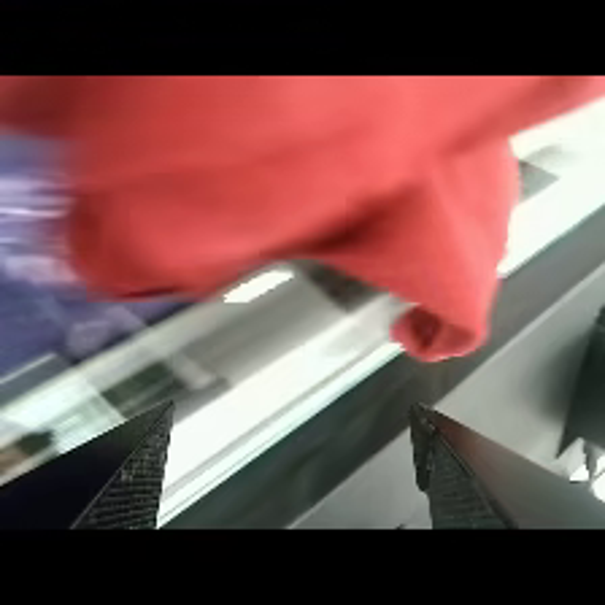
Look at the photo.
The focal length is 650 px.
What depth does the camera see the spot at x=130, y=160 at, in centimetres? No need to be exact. Maybe 17cm.
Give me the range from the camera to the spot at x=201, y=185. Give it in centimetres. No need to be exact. Looks like 19cm.
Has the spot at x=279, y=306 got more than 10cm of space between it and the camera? Yes
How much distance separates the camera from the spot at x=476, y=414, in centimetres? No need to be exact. Roughly 34cm from the viewpoint.
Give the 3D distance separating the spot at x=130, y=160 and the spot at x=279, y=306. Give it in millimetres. Straight line: 88mm.
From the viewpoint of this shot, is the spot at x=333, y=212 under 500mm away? Yes
